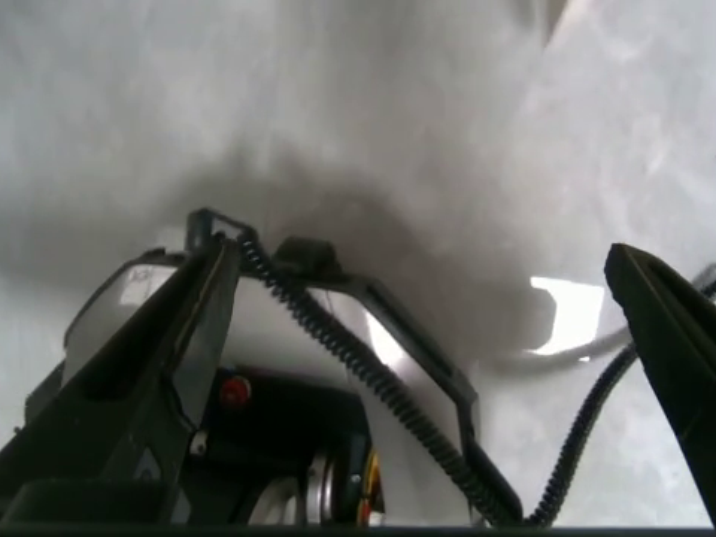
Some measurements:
Calculate the distance from the surface at 373,194 to the surface at 117,103. Answer in cm. No need to be exact. -> Looks like 42cm.
Calculate the distance from the surface at 607,490 to the surface at 578,293. Answer in cm. No need to be exact. -> Looks like 29cm.
Calculate the distance from the surface at 600,242 to the surface at 93,33. Answer in cm. No need to be exact. -> Looks like 78cm.
